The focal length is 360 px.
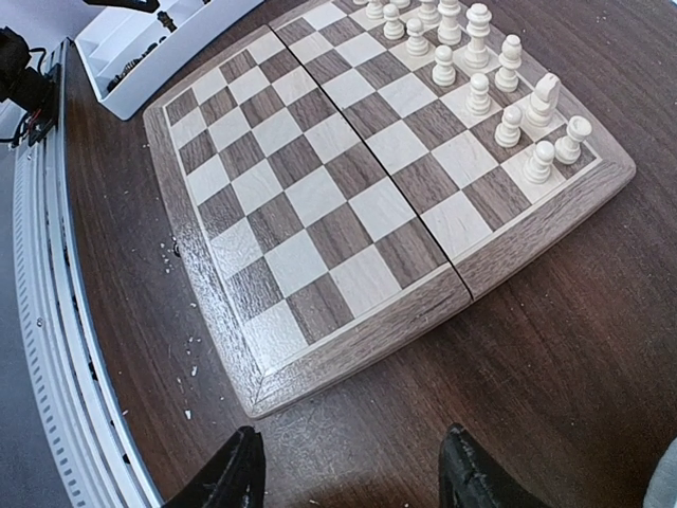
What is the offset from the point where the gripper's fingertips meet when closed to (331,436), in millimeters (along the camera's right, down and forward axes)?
(-9, 57, 105)

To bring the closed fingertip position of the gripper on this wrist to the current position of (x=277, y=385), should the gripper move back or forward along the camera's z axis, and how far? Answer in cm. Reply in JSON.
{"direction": "forward", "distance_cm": 9.6}

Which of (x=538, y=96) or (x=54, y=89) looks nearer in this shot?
(x=538, y=96)

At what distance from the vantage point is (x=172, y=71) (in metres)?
0.321

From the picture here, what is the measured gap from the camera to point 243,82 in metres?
0.260

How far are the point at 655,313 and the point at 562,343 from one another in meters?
0.073

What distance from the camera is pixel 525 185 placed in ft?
0.609

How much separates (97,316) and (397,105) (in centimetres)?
30.1

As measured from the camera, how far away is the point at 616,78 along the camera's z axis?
21.4cm

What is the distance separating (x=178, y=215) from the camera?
0.238 m

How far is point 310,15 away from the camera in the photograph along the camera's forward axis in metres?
0.268

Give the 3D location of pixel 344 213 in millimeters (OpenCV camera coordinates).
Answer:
(0, -22, 207)

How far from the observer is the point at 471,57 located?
0.686 feet

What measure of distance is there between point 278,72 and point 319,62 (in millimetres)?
34

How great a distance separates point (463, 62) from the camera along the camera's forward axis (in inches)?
8.59

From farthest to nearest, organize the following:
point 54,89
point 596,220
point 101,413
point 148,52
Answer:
1. point 54,89
2. point 148,52
3. point 101,413
4. point 596,220

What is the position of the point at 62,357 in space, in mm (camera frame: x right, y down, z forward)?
(-273, 103, 264)

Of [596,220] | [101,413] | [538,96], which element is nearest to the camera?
[538,96]

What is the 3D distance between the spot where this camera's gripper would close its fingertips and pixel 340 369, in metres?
0.091

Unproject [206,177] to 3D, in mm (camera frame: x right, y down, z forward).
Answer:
(-98, -53, 241)

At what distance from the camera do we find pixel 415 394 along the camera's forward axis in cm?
19.4

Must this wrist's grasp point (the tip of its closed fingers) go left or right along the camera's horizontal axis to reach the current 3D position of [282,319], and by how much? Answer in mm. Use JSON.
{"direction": "left", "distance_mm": 36}

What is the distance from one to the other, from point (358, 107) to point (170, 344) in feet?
0.705

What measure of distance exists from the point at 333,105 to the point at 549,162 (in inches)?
5.63

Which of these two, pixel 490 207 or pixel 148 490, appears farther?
pixel 148 490

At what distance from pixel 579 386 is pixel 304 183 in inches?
8.23
